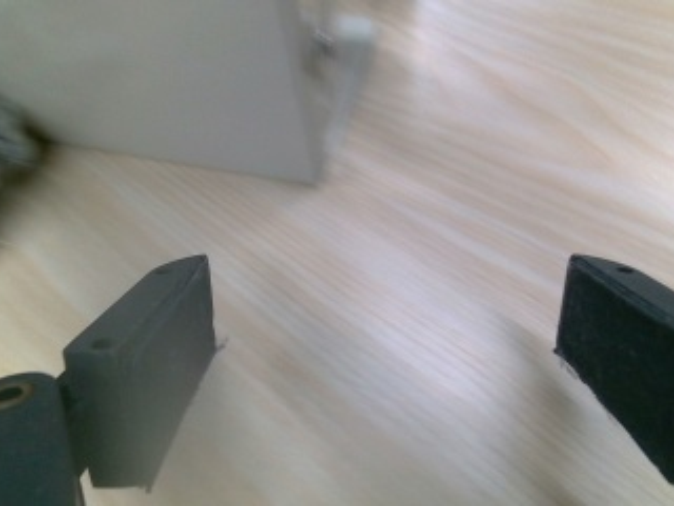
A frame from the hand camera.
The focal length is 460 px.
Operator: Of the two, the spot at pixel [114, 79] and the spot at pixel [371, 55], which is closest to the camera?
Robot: the spot at pixel [114, 79]
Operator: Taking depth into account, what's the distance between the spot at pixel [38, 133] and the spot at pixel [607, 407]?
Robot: 187 mm
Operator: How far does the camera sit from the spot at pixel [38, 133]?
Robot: 162 mm
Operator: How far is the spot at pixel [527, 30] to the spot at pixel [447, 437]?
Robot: 151 mm
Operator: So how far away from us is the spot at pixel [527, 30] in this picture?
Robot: 172 mm
